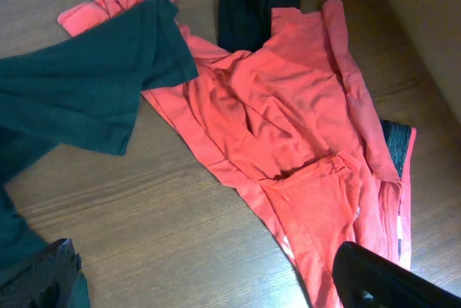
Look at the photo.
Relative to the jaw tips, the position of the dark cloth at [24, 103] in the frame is higher.
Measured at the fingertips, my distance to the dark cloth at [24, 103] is 16in.
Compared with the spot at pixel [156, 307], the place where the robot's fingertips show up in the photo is higher.
